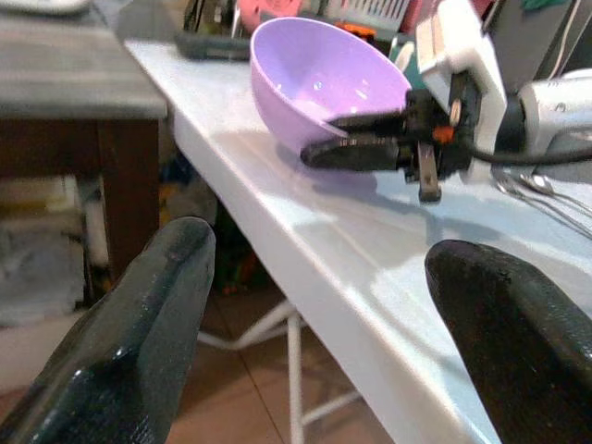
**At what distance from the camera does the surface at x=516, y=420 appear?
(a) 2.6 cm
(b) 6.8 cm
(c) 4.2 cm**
(b)

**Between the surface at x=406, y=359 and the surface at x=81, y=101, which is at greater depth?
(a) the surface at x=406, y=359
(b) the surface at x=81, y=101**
(b)

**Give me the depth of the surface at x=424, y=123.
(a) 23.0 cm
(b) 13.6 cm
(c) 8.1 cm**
(a)

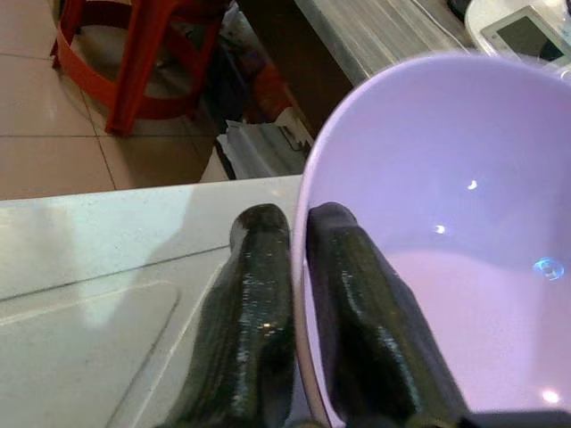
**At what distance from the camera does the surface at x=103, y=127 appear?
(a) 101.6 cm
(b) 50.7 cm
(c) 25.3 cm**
(a)

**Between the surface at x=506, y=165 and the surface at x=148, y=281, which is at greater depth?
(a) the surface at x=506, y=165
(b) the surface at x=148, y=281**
(a)

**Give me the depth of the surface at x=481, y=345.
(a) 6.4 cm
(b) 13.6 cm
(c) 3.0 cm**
(b)

